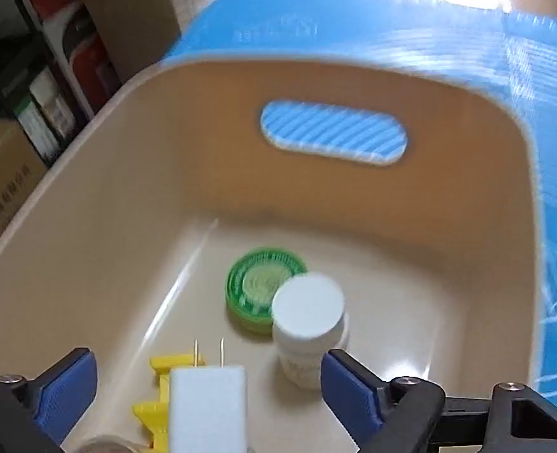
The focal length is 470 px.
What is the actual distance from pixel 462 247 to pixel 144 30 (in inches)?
36.05

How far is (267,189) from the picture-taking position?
0.298 metres

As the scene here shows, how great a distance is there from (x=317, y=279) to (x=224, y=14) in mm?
407

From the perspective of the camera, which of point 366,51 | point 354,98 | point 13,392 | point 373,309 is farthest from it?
point 366,51

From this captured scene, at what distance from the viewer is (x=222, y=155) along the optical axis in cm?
28.7

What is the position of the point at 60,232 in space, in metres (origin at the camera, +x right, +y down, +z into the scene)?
(-0.104, 0.002, 0.211)

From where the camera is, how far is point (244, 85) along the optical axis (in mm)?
249

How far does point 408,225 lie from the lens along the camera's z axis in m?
0.277

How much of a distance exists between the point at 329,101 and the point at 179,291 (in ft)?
0.483

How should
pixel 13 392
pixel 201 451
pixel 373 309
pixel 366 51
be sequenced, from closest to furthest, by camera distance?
1. pixel 13 392
2. pixel 201 451
3. pixel 373 309
4. pixel 366 51

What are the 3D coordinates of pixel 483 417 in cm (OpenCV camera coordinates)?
(4.2, 3.7, 8.4)

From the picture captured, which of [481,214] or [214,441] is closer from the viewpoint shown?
[214,441]

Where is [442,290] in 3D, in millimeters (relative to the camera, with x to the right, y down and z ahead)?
(97, 36, 266)

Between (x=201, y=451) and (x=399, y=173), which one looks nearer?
(x=201, y=451)

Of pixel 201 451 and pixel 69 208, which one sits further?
pixel 69 208

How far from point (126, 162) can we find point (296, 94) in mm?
98

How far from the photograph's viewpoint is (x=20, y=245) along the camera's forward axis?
0.619 ft

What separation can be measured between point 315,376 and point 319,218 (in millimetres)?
107

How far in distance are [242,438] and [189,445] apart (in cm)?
2.4

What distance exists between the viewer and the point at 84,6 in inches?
38.35

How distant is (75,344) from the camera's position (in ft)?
0.753

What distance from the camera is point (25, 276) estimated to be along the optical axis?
193mm

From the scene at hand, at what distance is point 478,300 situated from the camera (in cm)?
22.7
